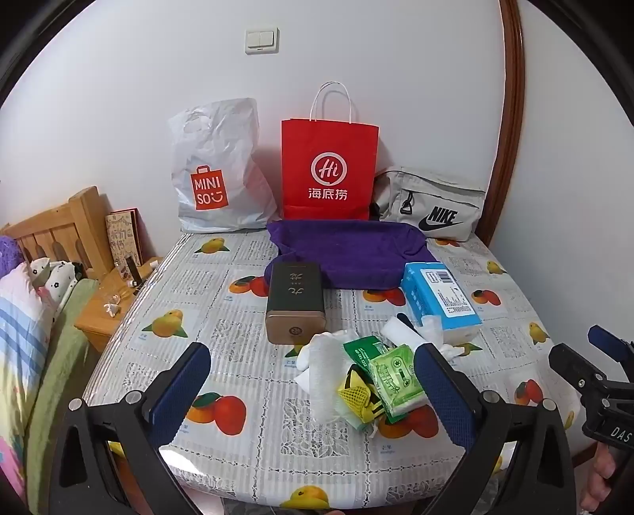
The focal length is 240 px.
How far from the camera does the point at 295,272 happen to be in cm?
37.7

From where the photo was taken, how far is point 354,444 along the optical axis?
0.231 metres

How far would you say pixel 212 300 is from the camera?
0.401m

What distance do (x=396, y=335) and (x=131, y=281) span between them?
795 millimetres

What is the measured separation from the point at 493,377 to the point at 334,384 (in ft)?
0.878

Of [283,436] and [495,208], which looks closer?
[283,436]

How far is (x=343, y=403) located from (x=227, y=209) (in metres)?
0.460

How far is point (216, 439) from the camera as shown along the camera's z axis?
222 mm

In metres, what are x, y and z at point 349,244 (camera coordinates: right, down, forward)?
(0.085, -0.071, 0.559)

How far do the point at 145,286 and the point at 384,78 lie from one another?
2.585ft

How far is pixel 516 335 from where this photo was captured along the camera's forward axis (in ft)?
1.161

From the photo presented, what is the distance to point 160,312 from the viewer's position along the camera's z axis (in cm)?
36.7

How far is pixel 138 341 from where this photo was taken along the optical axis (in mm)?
312

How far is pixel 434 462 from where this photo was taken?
20.1 centimetres

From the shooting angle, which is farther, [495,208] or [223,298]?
[495,208]

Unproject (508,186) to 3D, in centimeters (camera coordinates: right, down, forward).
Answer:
(68.1, -30.9, 59.9)

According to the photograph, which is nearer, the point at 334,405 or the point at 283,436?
the point at 283,436
